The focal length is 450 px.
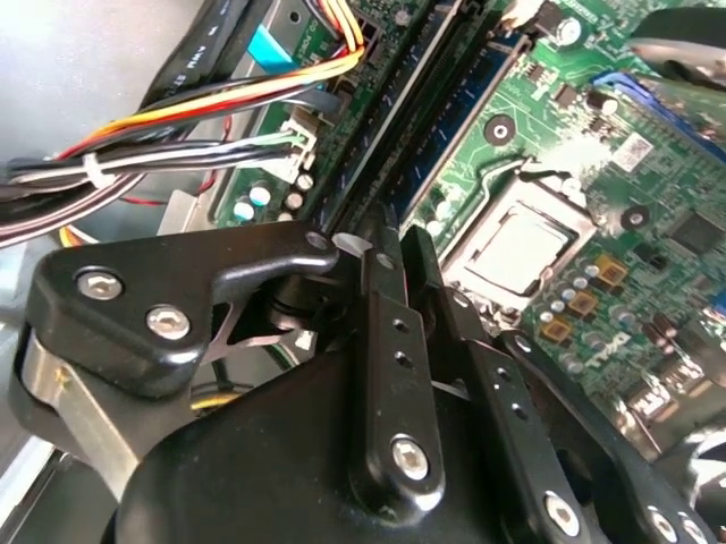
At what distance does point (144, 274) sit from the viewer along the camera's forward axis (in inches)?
3.15

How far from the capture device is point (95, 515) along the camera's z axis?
0.679 ft

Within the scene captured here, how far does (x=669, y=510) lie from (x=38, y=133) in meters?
0.235

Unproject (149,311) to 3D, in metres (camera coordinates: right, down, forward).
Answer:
(-0.035, 0.007, 0.074)

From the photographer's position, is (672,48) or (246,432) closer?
(246,432)

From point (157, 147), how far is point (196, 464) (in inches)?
3.54

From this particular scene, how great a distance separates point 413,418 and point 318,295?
0.048 m

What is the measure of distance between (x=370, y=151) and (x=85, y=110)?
0.119 meters

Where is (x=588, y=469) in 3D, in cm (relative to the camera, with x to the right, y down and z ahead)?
(4.8, 4.3, 9.4)

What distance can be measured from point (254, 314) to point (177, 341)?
40 millimetres

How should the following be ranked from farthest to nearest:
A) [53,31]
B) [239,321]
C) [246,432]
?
[53,31]
[239,321]
[246,432]

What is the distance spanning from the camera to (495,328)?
0.711ft

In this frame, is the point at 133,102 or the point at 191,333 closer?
the point at 191,333

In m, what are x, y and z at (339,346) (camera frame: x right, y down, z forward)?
(-0.005, 0.017, 0.098)

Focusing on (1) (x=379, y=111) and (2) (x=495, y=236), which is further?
(2) (x=495, y=236)

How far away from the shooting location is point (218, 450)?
0.062m

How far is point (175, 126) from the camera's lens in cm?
11.9

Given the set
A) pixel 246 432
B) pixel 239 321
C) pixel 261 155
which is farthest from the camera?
pixel 261 155

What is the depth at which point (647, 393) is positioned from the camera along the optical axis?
24.3 centimetres

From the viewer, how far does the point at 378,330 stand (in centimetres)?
9.1

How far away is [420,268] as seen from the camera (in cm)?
14.2

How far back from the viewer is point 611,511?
8.5 cm

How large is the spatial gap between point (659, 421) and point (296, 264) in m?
0.240
